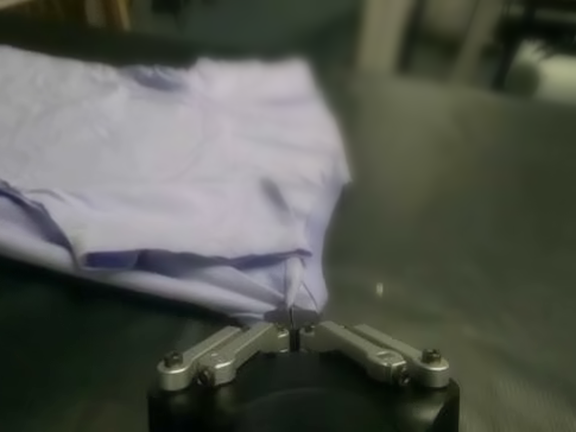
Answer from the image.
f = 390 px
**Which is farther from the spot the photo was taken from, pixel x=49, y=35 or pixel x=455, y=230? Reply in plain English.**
It would be pixel x=49, y=35.

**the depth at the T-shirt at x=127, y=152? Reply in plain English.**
Approximately 34 cm.

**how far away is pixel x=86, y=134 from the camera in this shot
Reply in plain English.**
I'd say 36 cm.

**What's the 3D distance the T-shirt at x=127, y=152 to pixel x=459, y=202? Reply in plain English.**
I'd say 29 cm.

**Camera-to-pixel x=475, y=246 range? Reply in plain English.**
30 cm or so.

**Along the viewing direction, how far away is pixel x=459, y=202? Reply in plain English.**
About 34 cm from the camera.

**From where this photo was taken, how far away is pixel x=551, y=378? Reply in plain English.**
23 cm or so.

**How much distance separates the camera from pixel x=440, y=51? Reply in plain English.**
284 cm or so.

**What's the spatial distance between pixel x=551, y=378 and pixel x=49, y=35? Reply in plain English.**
Roughly 67 cm.

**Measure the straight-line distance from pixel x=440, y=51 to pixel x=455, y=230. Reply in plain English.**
approx 294 cm

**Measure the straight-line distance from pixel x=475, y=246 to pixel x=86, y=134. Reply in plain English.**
Looks like 35 cm.

